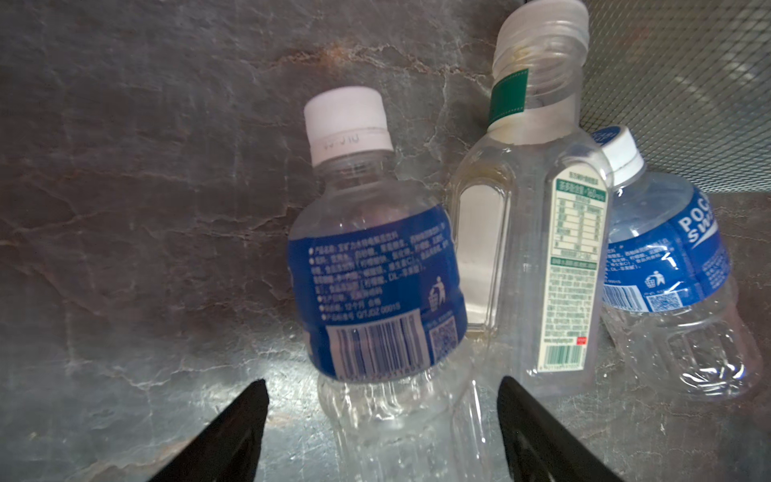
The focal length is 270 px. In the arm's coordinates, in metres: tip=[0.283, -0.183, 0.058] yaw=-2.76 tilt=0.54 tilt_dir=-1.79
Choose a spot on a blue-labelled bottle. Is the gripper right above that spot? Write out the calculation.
Blue-labelled bottle: pixel (676, 267)
Spot straight below the gripper: (349, 340)
Error right in the picture ≈ 0.149 m
Error up in the picture ≈ 0.036 m
Picture right, in the arm's axes = (cos(yaw), sin(yaw)) = (cos(-2.76), sin(-2.76)) = (-0.928, -0.372)
Picture up, in the arm's axes = (-sin(yaw), cos(yaw)) = (0.372, -0.928)
Move = error right × picture right + error up × picture up = 0.149 × (-0.928, -0.372) + 0.036 × (0.372, -0.928) = (-0.125, -0.089) m
Target = tip + move = (0.283, -0.183) + (-0.125, -0.089) = (0.158, -0.272) m
Distance to move = √((-0.125)² + (-0.089)²) = 0.153 m
Lined up (within 0.02 m)? 0.153 ≥ 0.02, so no
